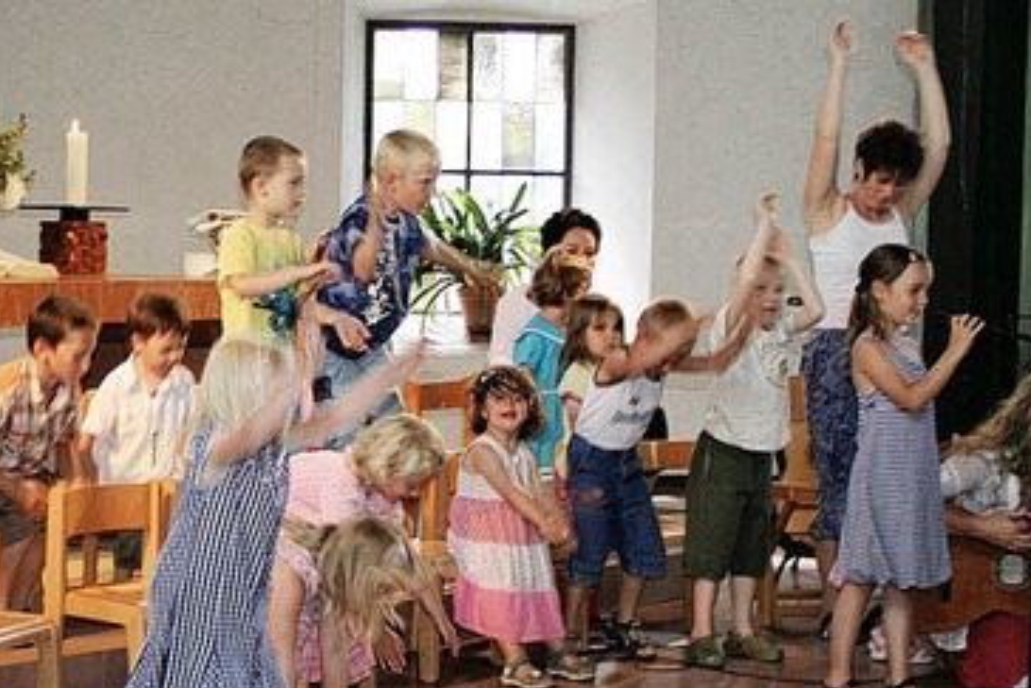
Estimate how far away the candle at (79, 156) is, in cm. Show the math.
Endpoints: (78, 119), (77, 204)
Physical size ≈ 26.2 cm
Size in pixels = sqrt((78 - 77)^2 + (204 - 119)^2) = 85 px
Focal length ≈ 2660 px
Depth = focal length * physical size / size in pixels = 2660 * 26.2 / 85 = 819.9 cm
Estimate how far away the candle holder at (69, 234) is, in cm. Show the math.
Endpoints: (20, 208), (130, 208)
Physical size ≈ 35.7 cm
Size in pixels = 130 - 20 = 110 px
Depth = focal length * physical size / size in pixels = 2660 * 35.7 / 110 = 863.3 cm
